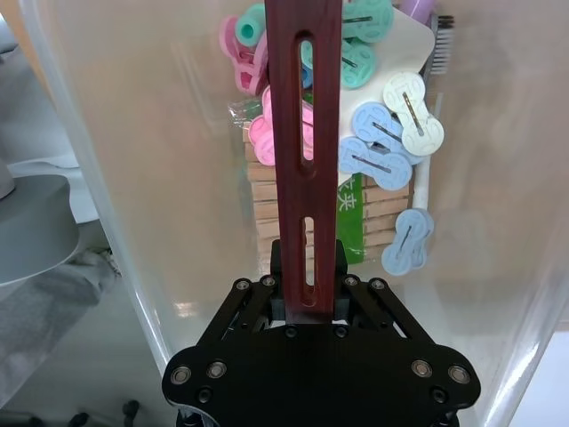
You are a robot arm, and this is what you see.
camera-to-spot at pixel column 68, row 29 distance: 12.5 centimetres
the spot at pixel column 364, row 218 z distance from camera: 27.8 centimetres
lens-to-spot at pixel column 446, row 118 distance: 24.8 centimetres
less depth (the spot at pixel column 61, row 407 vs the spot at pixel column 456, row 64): the spot at pixel column 456, row 64
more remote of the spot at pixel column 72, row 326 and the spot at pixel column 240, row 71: the spot at pixel column 72, row 326
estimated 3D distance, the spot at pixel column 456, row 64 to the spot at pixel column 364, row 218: 12.3 centimetres
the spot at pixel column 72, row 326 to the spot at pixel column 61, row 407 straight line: 113.2 centimetres
